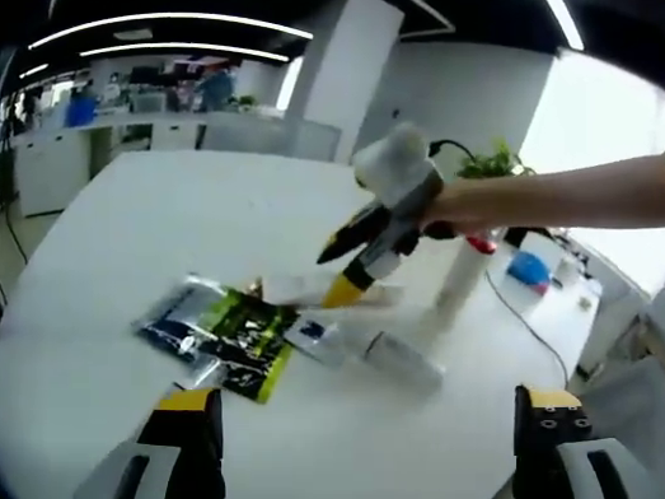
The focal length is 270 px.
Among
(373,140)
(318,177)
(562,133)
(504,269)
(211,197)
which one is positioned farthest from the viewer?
(373,140)

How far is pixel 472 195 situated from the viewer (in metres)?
0.228

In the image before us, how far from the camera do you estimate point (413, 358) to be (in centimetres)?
24.2

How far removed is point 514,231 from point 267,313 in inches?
41.99

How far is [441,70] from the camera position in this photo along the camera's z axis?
2.402 m

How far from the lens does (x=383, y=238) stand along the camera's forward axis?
10.54 inches

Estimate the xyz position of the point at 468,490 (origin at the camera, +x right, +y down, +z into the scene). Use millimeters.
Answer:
(112, 205, 137)

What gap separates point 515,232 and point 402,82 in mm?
2823

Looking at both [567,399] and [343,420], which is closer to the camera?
[567,399]

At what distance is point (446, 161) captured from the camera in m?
2.524

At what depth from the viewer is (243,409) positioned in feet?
0.598

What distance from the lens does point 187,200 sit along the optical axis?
494 mm

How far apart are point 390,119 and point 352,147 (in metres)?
0.691

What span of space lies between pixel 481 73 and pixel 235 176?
275.0cm

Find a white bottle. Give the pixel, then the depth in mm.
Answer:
(457, 281), 329 mm

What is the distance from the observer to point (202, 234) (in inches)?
15.68

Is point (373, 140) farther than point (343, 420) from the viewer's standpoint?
Yes

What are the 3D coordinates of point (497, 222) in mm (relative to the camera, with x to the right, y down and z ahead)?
(159, -30, 226)
